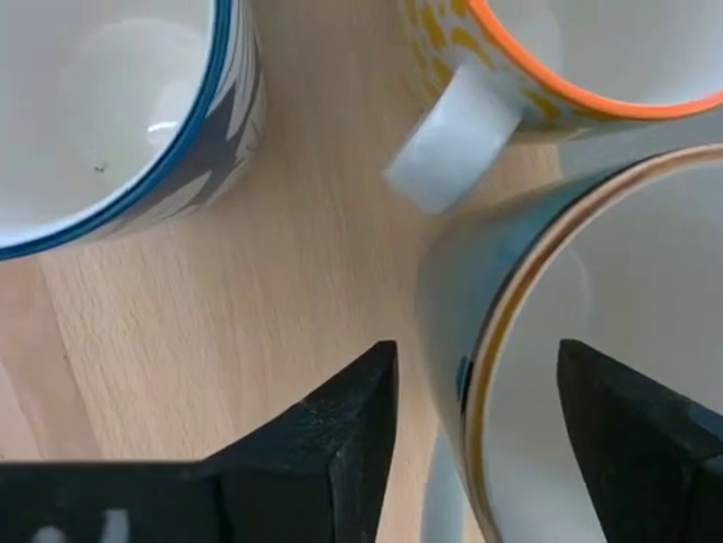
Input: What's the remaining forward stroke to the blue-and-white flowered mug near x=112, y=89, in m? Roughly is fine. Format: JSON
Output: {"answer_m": 0.08}
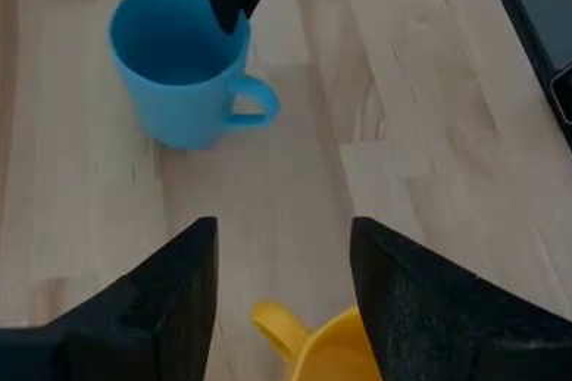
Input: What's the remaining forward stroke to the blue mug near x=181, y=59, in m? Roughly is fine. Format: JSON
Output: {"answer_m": 0.26}
